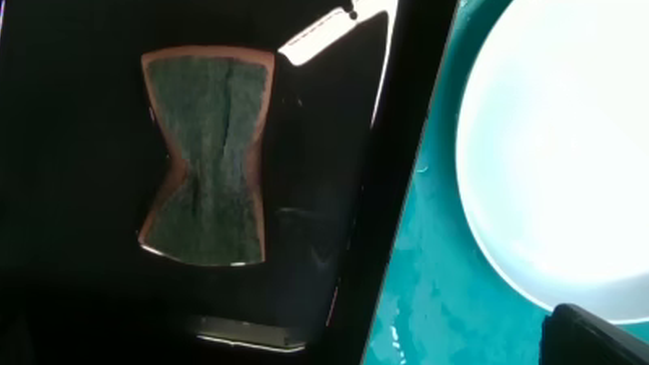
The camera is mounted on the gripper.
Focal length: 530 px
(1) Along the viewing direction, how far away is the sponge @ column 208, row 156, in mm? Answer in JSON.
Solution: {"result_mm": 214}
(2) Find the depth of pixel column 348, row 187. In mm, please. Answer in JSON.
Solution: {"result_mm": 252}
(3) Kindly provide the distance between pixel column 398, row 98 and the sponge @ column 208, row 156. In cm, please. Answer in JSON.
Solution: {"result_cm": 8.8}
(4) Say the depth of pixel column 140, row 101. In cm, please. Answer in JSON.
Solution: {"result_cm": 22.4}
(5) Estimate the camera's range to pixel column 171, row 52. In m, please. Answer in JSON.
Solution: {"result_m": 0.204}
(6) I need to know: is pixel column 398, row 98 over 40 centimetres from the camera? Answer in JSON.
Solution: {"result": false}
